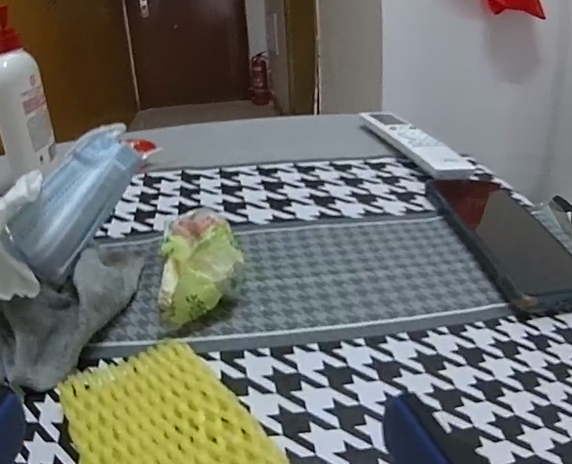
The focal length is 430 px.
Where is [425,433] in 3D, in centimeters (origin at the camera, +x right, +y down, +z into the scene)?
(3.5, 4.6, 9.0)

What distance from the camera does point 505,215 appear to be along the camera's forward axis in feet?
1.020

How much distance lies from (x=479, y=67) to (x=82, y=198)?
4.772ft

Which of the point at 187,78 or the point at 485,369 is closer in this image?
the point at 485,369

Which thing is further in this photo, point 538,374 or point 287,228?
point 287,228

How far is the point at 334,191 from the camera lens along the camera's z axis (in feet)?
1.203

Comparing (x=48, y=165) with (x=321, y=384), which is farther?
(x=48, y=165)

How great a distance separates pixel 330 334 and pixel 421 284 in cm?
7.4

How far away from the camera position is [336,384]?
19.0cm

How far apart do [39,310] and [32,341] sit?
0.053 feet

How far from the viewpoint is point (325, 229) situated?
12.23 inches

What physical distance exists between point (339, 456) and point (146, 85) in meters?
3.961

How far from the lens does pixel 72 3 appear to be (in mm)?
1957

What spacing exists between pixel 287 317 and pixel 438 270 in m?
0.109

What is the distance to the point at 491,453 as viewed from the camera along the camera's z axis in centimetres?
15.3

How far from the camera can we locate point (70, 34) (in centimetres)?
194.0

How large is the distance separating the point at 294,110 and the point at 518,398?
2842 mm

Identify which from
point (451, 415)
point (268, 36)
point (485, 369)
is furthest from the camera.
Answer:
point (268, 36)

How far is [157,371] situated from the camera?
6.89 inches

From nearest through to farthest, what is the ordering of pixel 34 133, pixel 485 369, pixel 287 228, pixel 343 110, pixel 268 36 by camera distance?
pixel 485 369 < pixel 287 228 < pixel 34 133 < pixel 343 110 < pixel 268 36

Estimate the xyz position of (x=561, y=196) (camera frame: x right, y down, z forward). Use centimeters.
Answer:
(123.2, -18.0, 162.4)

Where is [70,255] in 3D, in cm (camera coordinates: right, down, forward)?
(-11.4, 1.1, 21.0)

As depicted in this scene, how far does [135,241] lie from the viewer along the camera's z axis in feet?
0.982
